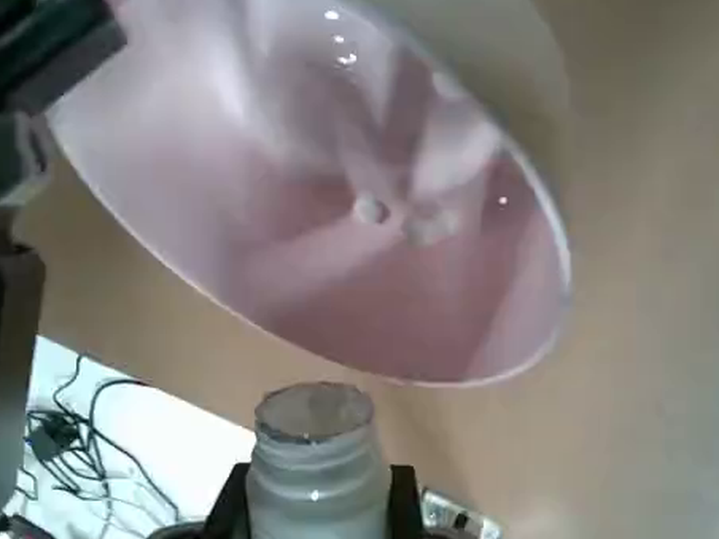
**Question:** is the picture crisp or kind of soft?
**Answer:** kind of soft and blurry

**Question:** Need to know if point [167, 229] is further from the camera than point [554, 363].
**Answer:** no

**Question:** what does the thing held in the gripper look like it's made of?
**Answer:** probably plastic

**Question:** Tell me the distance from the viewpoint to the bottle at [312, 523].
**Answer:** 12.3 centimeters

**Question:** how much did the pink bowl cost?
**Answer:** can't tell the bowl's price from the photo.

